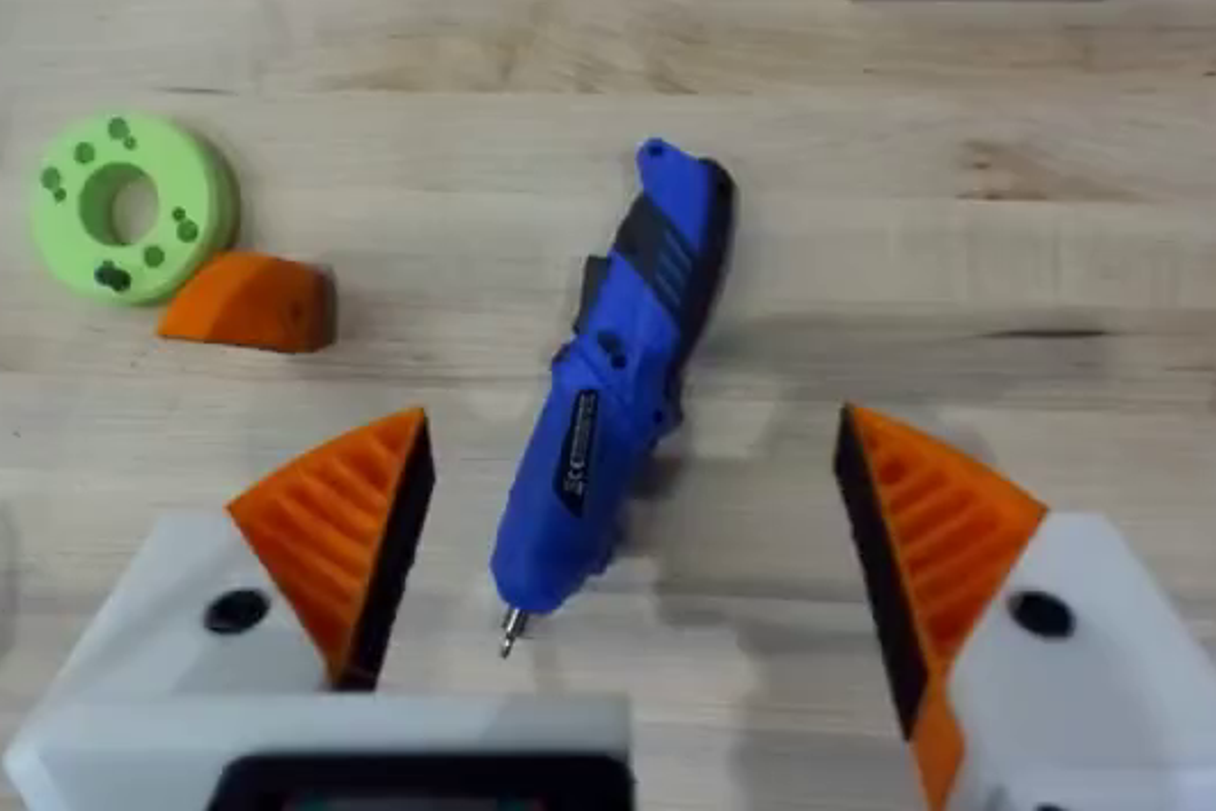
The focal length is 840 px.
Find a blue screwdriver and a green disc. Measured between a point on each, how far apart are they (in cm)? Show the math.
Blue screwdriver: at (619, 388), depth ≈ 33.6 cm
Green disc: at (131, 205), depth ≈ 39.4 cm
Offset in the image plane ≈ 24.5 cm
Depth offset = 39.4 - 33.6 = 5.8 cm
Straight-line distance = √(offset in the image plane² + depth offset²) = √(24.5² + 5.8²) = 25.2 cm
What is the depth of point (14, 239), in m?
0.40
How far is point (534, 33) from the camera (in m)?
0.38
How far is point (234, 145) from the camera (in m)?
0.39
